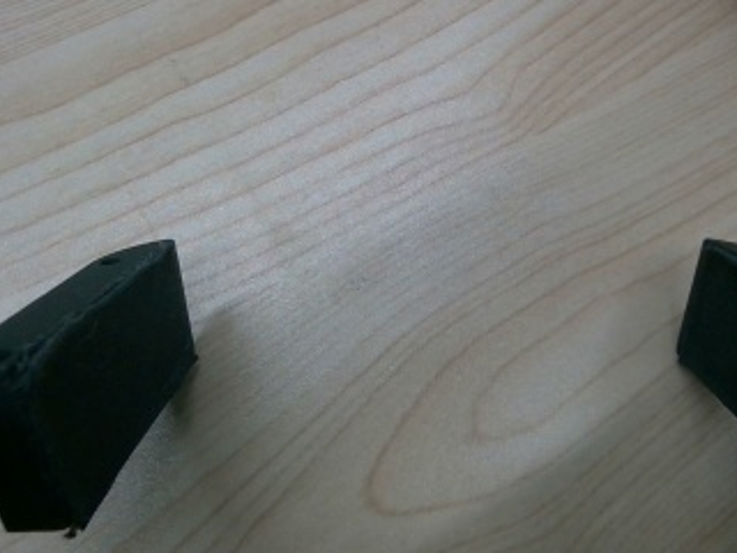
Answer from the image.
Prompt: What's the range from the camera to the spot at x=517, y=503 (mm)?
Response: Roughly 88 millimeters.

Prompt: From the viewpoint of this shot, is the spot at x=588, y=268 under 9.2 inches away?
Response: Yep

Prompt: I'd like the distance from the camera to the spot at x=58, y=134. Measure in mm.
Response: Around 121 millimeters.

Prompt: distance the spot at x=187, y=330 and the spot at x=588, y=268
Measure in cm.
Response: About 8.1 centimeters apart.

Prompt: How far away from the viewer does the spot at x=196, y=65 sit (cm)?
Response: That's 12.7 centimeters.

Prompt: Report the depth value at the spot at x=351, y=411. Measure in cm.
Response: 9.6 centimeters, roughly.

